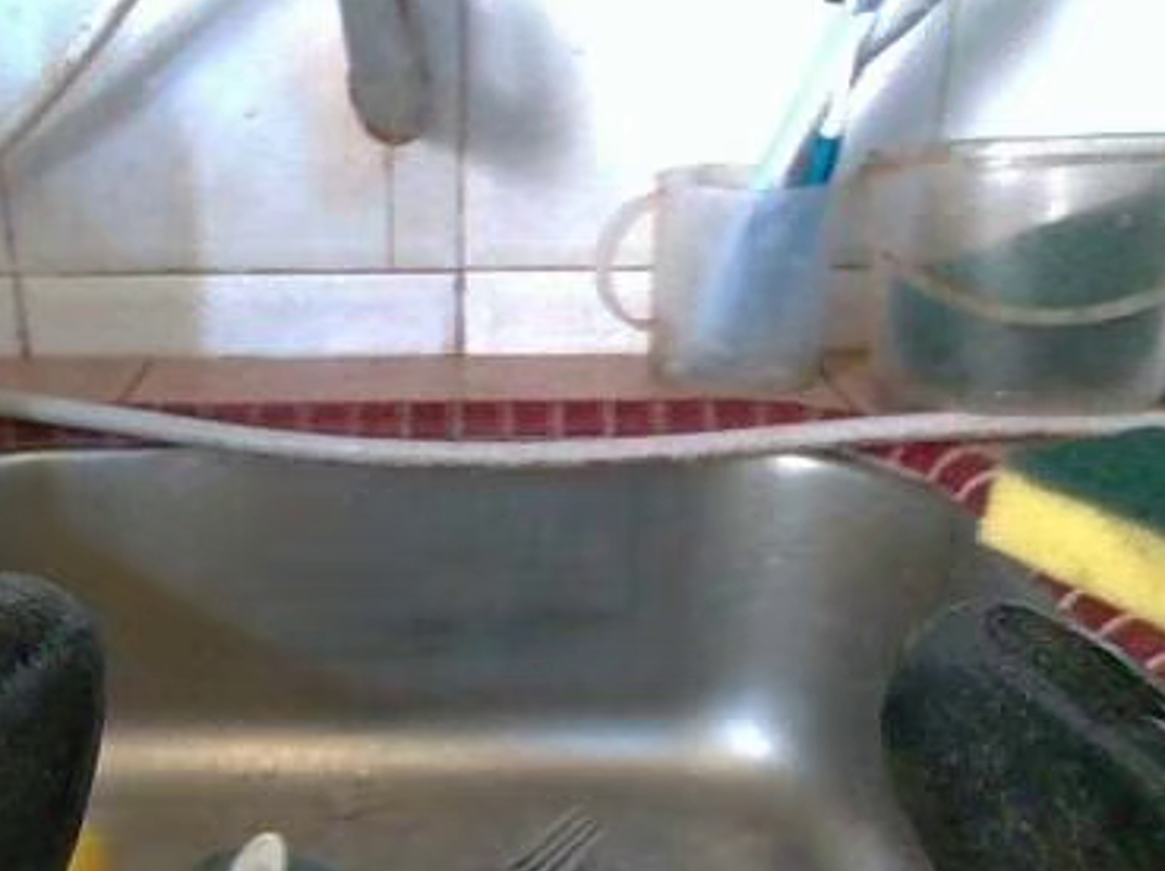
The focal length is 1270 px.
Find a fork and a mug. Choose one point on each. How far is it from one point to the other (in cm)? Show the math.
Fork: at (554, 853), depth ~ 48.4 cm
Mug: at (734, 317), depth ~ 47.6 cm
Offset in the image plane ~ 21.4 cm
Depth offset = 48.4 - 47.6 = 0.8 cm
Straight-line distance = sqrt(offset in the image plane**2 + depth offset**2) = sqrt(21.4**2 + 0.8**2) = 21.4 cm
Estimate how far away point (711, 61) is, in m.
0.50
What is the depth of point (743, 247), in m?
0.47
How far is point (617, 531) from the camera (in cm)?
47.9
